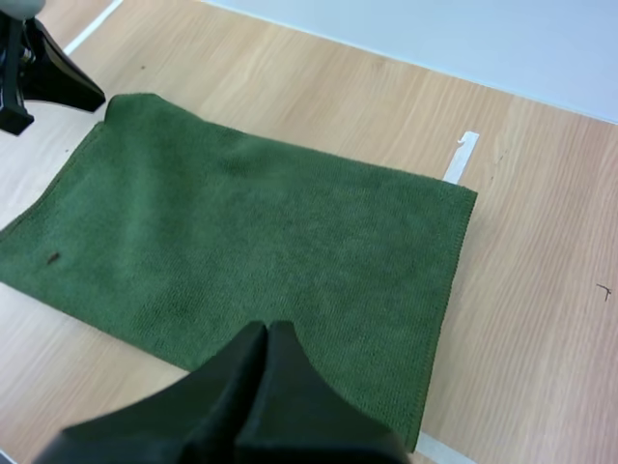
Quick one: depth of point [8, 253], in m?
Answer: 0.306 m
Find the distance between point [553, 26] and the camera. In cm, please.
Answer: 36.5 cm
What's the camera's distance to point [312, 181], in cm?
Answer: 30.4 cm
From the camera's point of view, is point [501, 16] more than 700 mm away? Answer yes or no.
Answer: No
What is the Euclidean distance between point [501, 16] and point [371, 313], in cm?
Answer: 33.8 cm
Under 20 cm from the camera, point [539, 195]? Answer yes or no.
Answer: No
